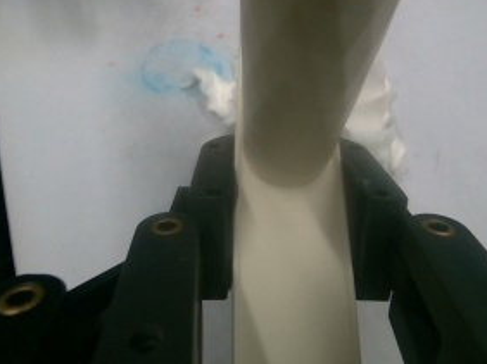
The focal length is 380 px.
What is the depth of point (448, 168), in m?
0.210
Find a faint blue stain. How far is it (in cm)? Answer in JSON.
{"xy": [180, 56], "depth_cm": 23.2}
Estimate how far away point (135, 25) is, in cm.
24.1
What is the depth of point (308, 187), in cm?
9.3
